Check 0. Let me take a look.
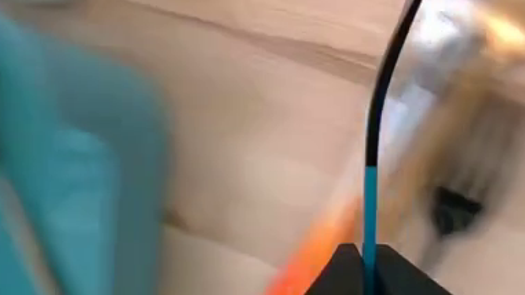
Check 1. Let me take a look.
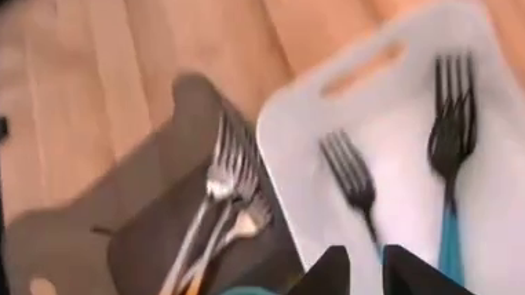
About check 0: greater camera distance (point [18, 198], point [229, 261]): Point [18, 198].
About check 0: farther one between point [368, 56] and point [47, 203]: Point [47, 203].
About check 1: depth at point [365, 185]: 30 cm.
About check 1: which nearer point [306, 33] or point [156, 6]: Point [306, 33].
